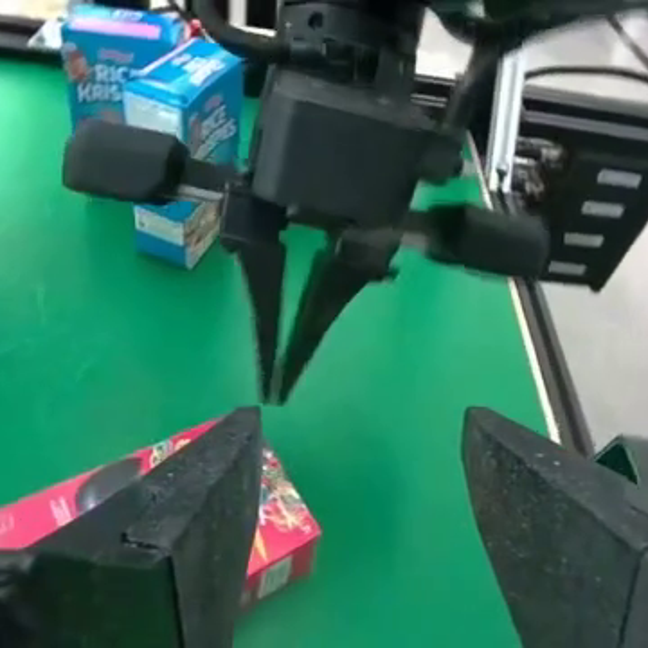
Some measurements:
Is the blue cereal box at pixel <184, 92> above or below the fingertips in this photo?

above

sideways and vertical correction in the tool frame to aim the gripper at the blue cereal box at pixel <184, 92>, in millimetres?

left: 80 mm / up: 69 mm

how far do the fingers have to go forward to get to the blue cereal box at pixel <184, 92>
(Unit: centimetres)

24.3 cm

